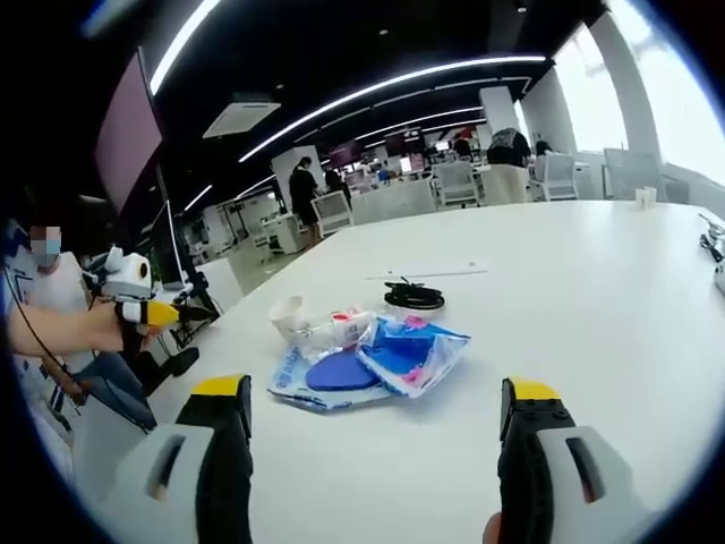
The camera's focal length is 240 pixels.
From the lens, the spot at (380, 425) is about 23 centimeters away.
A straight line from the spot at (182, 215) to the spot at (366, 466) would be 631 centimeters long.
Measured in 3D, the distance from the spot at (380, 425) to the spot at (392, 411) is 2 centimeters.
